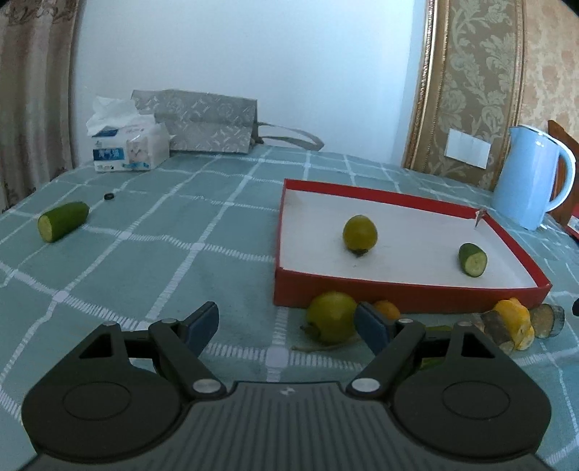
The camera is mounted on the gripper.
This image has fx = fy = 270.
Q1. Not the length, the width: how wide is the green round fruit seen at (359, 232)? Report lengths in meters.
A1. 0.036 m wide.

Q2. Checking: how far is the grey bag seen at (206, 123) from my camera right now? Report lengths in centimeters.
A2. Close to 50.6 cm.

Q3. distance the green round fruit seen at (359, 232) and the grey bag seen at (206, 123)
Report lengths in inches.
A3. About 16.4 in apart.

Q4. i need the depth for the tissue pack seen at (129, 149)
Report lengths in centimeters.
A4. Somewhere near 38.9 cm.

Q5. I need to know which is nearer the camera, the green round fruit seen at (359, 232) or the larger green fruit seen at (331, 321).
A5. The larger green fruit sits closer.

